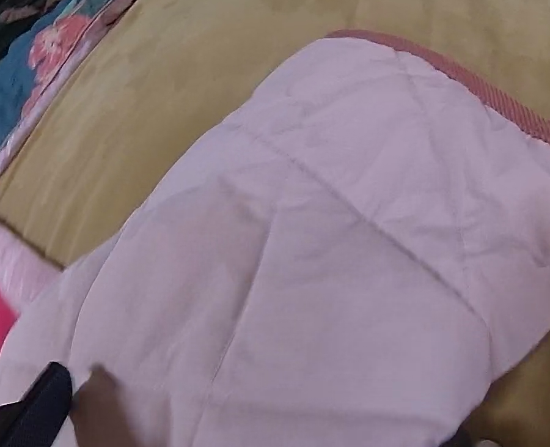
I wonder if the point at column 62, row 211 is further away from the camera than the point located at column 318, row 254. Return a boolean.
True

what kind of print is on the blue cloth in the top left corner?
pinkish floral print

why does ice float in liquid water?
Ice is less dense than liquid water because its molecules freeze into a more open structure.

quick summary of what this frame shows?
A close-up of a pale pink quilted fabric item with a darker pink ribbed edge, with dark gripper parts just visible at the bottom.

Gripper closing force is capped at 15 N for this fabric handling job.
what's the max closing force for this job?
The closing force is capped at 15 N.

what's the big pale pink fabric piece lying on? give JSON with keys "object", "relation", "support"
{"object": "pale pink fabric piece", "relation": "on", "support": "tan surface"}

